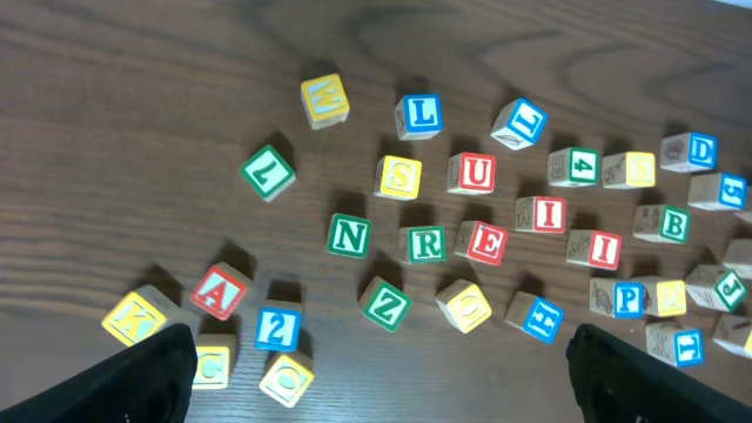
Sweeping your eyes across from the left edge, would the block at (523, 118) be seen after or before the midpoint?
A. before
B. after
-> B
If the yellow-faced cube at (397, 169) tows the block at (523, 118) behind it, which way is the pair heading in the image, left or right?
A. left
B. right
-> A
